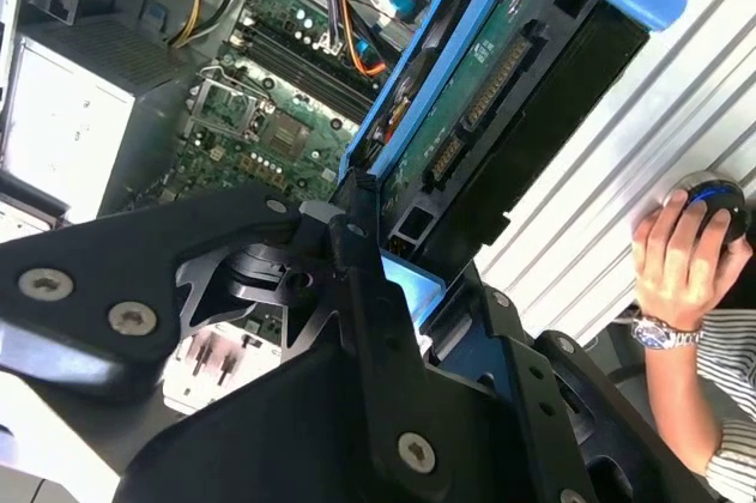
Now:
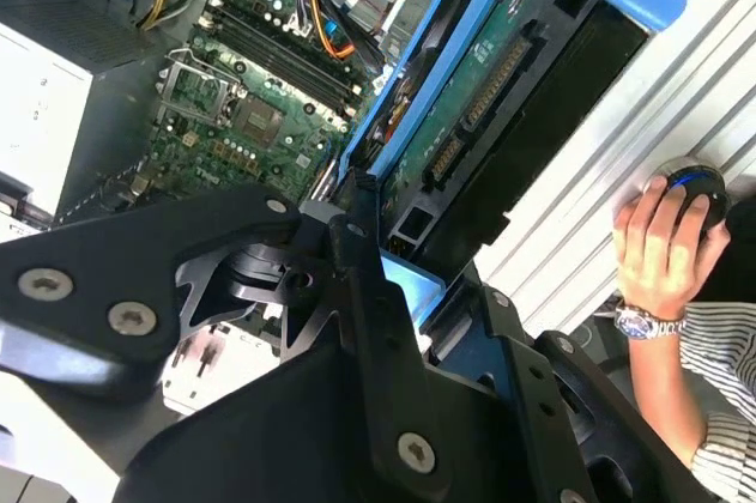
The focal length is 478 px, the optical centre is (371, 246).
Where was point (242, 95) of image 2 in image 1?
[270, 110]
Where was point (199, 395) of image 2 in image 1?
hidden
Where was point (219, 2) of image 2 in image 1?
[251, 22]
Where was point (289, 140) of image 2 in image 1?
[315, 155]
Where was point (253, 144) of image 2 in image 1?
[279, 158]
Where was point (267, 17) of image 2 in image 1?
[298, 35]
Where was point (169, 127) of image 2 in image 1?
[197, 142]
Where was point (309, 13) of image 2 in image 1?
[342, 33]
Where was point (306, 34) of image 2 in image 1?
[336, 52]
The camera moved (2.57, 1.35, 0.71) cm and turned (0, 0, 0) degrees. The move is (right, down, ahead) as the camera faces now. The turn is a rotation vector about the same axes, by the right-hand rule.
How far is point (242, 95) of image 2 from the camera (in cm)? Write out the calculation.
Match in image 1: (270, 110)
Lens distortion: small
With the camera's turn undone = (270, 110) rotated by (0, 0, 0) degrees = (270, 110)
Shift in x = 270 − 242 = 28 px
Pixels from centre = 270 − 371 = -101 px
Depth = (focal length × move right − pixels from centre × move ahead) / shift = (478 × 2.57 − (-101) × 0.71) / 28 = (1228.46 − (-71.71)) / 28 = 1300.17 / 28 = 46.4 cm
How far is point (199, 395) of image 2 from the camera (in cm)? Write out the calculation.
Match in image 1: hidden, so can't triangulate
Estimated depth ≈ 71.4 cm
